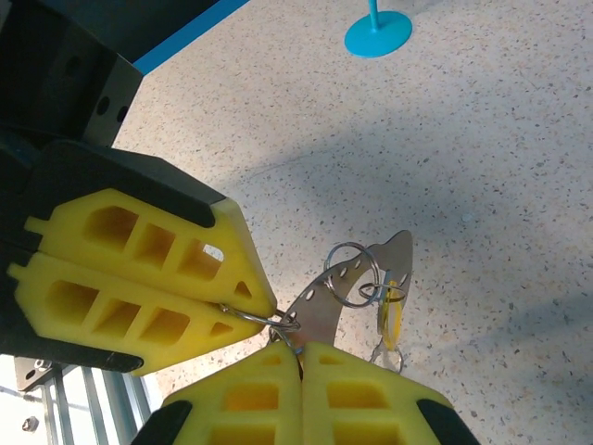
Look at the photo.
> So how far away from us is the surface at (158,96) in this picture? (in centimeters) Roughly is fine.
About 49 centimeters.
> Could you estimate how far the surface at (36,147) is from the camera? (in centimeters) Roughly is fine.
Estimated at 8 centimeters.
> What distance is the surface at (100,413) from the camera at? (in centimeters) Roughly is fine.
I'd say 30 centimeters.
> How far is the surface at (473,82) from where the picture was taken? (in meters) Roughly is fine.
Close to 0.34 meters.
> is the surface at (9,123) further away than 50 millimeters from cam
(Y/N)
Y.
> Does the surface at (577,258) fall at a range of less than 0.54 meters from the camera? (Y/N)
Y.
